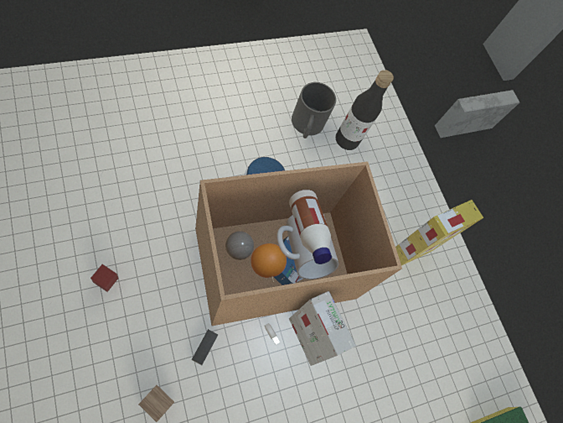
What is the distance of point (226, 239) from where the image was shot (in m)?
0.974

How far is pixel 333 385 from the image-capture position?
0.906m

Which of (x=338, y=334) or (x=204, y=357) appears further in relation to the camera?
(x=204, y=357)

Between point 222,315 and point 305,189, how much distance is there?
27.4 centimetres

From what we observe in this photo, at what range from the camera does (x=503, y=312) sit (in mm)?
2073

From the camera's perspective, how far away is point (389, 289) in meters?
1.005

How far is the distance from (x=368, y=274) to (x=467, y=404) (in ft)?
1.300

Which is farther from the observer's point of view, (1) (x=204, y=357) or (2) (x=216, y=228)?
(2) (x=216, y=228)

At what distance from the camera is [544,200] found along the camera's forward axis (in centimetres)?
235.7

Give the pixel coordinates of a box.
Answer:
(321,329)

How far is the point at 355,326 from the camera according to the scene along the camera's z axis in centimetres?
95.9

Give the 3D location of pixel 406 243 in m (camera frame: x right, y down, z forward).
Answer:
(0.253, 0.065, 0.972)

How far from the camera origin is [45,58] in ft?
6.941

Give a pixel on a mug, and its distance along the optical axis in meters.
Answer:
(317, 101), 1.123 meters

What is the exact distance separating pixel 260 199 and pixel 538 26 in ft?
6.999

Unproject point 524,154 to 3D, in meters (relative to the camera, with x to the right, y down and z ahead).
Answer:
(1.227, -0.286, 2.446)

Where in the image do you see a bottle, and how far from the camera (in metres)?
(312, 225), 0.803 metres

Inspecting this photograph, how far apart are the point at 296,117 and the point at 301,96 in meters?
0.061

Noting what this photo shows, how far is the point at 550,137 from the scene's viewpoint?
99.55 inches
